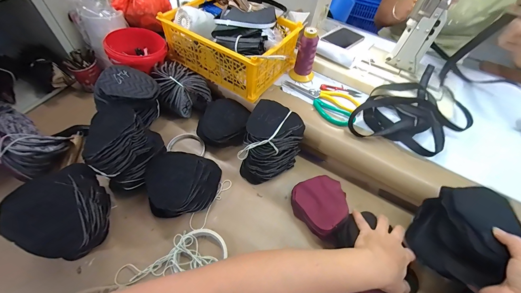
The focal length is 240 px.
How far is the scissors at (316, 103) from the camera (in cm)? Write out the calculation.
Edges: (284, 81), (349, 118)
Physical size parallel to the image plane ~ 17.7 cm
Size in the image = sqrt((349 - 284)**2 + (118 - 81)**2) = 75 px
Depth = focal length * physical size / size in the image = 240 * 17.7 / 75 = 56.6 cm
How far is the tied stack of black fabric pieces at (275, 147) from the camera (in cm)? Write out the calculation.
Edges: (279, 103), (255, 184)
Physical size parallel to the image plane ~ 17.5 cm
Size in the image = sqrt((279 - 255)**2 + (184 - 103)**2) = 84 px
Depth = focal length * physical size / size in the image = 240 * 17.5 / 84 = 50.0 cm
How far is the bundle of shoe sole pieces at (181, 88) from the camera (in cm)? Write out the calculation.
Edges: (151, 71), (206, 106)
Physical size parallel to the image plane ~ 15.6 cm
Size in the image = sqrt((206 - 151)**2 + (106 - 71)**2) = 65 px
Depth = focal length * physical size / size in the image = 240 * 15.6 / 65 = 57.6 cm
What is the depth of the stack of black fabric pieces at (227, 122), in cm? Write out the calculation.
Edges: (198, 122), (247, 121)
Physical size parallel to the image plane ~ 11.2 cm
Size in the image = sqrt((247 - 198)**2 + (122 - 121)**2) = 49 px
Depth = focal length * physical size / size in the image = 240 * 11.2 / 49 = 54.9 cm
